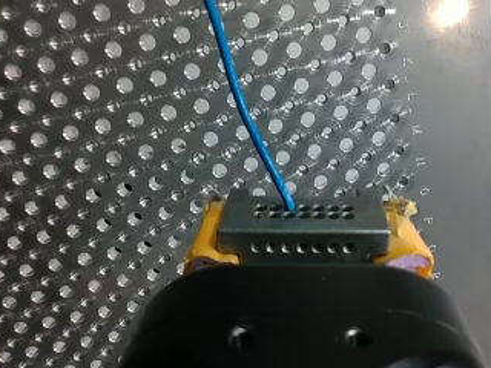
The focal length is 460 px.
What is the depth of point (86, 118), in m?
0.278
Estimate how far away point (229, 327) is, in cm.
7.4
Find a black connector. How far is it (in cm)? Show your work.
Pixel: (301, 233)
Endpoints: (218, 226), (390, 234)
Size in the image = √((390 - 218)² + (234 - 226)²) = 172 px
True size ≈ 4.1 cm
Depth = focal length · true size / size in the image = 460 · 4.1 / 172 = 11.0 cm
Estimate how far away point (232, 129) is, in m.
0.291
